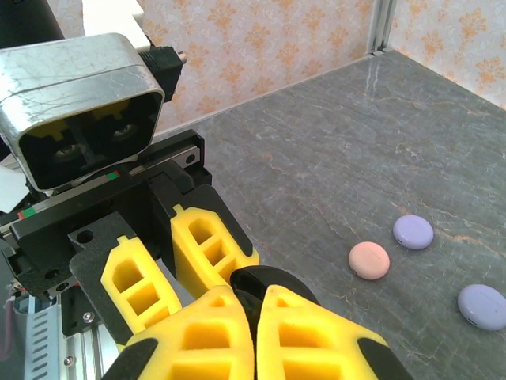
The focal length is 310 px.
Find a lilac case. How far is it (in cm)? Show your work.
Position in the image: (482, 305)
Opposite edges: (481, 284), (481, 328)
Size in pixels = 328 − 284 = 44 px
Physical size ≈ 4.8 cm
Depth = focal length × physical size ÷ size in pixels = 310 × 4.8 ÷ 44 = 33.8 cm
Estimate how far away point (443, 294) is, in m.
0.37
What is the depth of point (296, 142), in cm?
57.2
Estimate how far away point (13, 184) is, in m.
0.33
